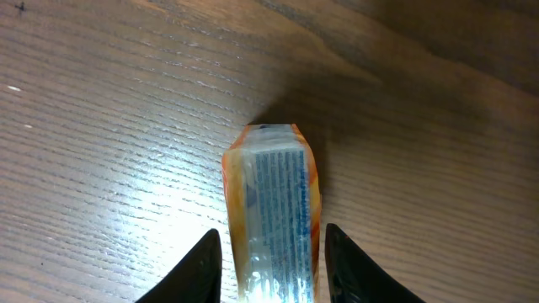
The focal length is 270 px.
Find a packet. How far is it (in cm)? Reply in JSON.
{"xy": [270, 176], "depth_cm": 7.8}
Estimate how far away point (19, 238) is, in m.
0.140
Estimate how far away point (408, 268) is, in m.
0.146
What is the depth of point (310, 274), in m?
0.084
